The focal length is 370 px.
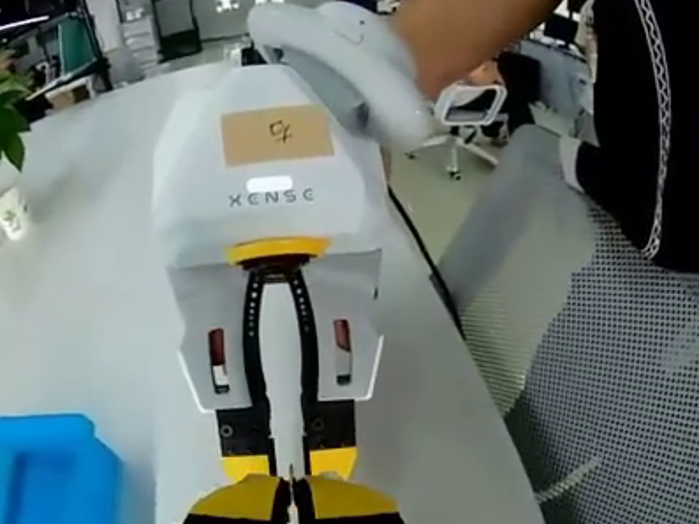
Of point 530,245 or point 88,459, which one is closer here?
point 88,459

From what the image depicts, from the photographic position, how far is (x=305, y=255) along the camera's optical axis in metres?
0.10

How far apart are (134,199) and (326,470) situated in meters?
0.46

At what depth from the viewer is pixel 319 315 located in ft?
0.48

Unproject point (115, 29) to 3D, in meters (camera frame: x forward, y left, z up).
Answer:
(3.830, 3.143, 3.590)

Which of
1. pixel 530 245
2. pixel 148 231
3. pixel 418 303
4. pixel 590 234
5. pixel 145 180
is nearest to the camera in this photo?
pixel 590 234

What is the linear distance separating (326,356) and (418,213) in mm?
1660

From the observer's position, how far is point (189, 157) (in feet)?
0.27

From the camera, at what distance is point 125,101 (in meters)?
1.00

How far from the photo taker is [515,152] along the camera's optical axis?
26.0 centimetres

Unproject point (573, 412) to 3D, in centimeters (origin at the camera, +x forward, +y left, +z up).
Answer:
(20.8, -15.9, -9.5)

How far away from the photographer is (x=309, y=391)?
5.69 inches

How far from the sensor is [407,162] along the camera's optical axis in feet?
7.09

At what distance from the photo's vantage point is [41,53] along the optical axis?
3502 millimetres

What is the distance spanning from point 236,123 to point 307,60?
2.8 cm

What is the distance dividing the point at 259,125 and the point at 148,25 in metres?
6.11

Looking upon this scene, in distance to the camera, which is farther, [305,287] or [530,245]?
[530,245]

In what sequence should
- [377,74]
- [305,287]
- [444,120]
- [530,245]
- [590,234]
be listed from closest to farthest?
[377,74] → [305,287] → [590,234] → [530,245] → [444,120]

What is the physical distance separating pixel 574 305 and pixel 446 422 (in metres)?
0.12

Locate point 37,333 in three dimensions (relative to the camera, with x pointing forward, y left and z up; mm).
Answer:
(269, 308, -62)

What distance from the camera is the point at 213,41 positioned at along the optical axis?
4785mm

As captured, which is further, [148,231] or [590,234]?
[148,231]

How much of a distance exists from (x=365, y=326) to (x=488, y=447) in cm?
14.1
